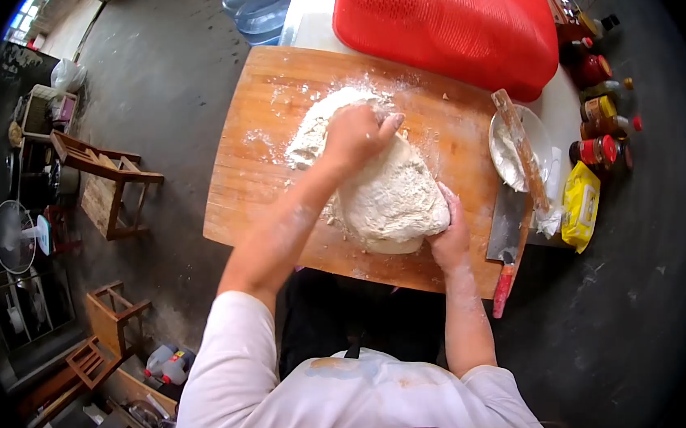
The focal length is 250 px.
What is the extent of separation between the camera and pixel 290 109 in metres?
0.427

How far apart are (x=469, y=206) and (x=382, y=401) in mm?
368

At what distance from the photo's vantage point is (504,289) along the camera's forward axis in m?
0.425

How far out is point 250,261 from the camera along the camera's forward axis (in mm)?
279

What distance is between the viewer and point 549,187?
16.71 inches

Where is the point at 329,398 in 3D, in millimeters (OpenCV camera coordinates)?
(-14, 194, 211)

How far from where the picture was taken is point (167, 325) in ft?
3.365

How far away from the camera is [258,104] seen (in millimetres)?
426

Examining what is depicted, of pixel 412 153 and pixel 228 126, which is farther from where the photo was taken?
pixel 228 126

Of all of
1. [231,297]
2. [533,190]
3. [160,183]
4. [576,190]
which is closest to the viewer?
[231,297]

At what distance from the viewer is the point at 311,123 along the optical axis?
402 millimetres

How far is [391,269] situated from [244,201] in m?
0.302

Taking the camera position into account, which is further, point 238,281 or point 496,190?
point 496,190

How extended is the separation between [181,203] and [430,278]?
109.2 cm

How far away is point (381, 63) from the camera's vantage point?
1.360 feet

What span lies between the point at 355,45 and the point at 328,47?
0.056m

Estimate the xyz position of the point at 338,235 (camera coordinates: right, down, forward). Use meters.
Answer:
(-0.009, 0.038, 0.444)

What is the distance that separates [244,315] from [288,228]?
114mm

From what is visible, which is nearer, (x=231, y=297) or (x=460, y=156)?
(x=231, y=297)

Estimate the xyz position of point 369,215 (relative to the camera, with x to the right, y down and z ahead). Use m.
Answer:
(0.038, 0.003, 0.362)

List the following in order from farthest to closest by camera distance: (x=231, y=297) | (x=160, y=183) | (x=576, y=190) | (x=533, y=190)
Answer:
(x=160, y=183) > (x=576, y=190) > (x=533, y=190) > (x=231, y=297)

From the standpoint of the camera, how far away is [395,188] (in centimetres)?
34.8

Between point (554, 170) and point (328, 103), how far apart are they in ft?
1.756
